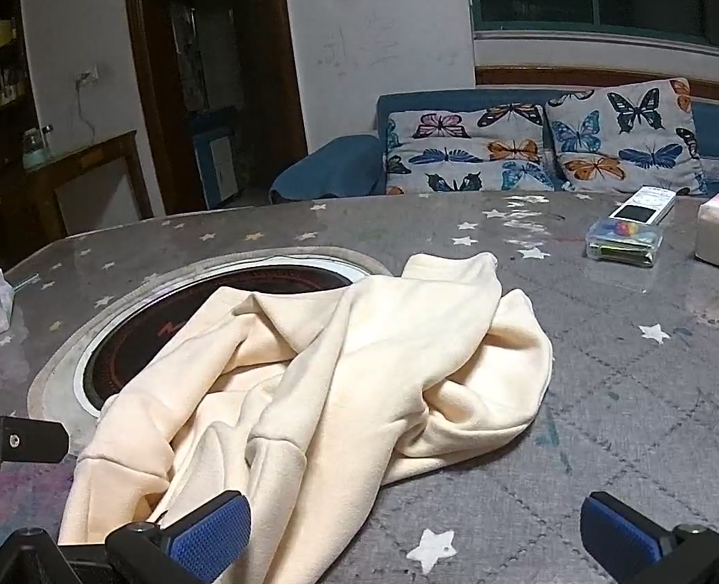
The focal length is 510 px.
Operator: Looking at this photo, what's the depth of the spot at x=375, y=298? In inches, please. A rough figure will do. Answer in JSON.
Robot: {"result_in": 12}
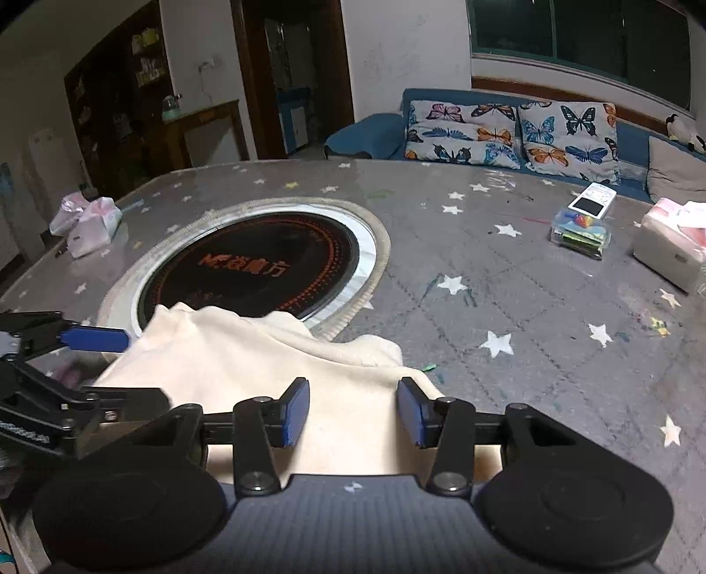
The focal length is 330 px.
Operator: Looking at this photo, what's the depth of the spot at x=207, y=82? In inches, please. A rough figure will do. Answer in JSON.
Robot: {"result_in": 80}
